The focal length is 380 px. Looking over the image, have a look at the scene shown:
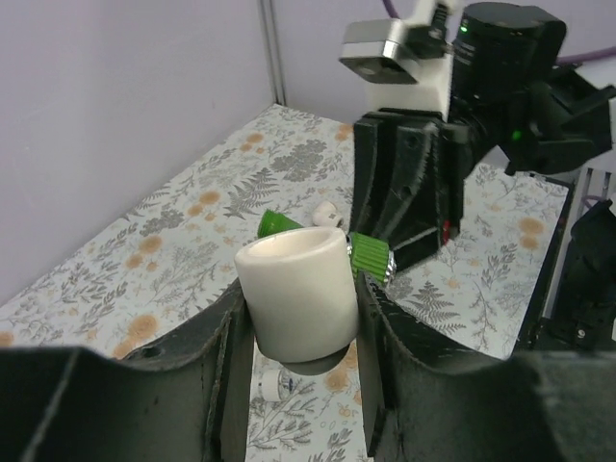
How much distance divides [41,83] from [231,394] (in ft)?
2.172

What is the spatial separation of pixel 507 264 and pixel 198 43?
28.12 inches

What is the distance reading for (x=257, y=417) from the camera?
466 millimetres

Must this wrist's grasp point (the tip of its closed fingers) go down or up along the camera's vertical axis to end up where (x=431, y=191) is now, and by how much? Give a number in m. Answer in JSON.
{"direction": "up", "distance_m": 0.047}

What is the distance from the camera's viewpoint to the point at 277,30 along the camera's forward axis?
0.900 m

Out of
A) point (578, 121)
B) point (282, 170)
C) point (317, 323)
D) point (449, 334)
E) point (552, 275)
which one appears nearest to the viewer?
point (317, 323)

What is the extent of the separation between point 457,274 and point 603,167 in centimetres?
40.5

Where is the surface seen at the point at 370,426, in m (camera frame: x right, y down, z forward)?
(0.015, 0.052, 0.099)

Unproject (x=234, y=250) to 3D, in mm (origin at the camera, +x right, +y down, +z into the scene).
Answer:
(-138, 32, 656)

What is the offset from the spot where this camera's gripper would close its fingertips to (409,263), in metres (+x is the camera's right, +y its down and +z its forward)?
(0.071, 0.003, 0.124)

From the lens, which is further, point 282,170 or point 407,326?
point 282,170

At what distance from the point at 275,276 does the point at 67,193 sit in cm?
68.0

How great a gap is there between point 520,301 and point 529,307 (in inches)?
0.58

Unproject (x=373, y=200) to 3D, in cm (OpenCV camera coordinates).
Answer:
(4.2, -2.2, 26.3)

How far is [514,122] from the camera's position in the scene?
302 mm

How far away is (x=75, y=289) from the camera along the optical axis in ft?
2.052

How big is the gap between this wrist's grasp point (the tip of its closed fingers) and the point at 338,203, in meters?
0.575

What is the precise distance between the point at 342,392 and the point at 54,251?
55.5 centimetres

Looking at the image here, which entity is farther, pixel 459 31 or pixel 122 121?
pixel 122 121

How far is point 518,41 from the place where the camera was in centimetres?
25.0

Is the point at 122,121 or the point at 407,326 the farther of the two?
the point at 122,121

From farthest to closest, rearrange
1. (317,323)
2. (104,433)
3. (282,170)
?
(282,170) > (317,323) > (104,433)

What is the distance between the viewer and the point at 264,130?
91.1 centimetres

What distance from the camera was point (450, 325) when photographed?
0.529 meters

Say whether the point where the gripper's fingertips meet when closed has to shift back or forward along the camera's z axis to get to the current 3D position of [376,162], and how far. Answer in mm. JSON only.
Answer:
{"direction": "forward", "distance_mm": 107}

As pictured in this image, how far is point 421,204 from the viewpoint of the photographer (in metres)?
0.264

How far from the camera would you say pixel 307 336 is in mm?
117
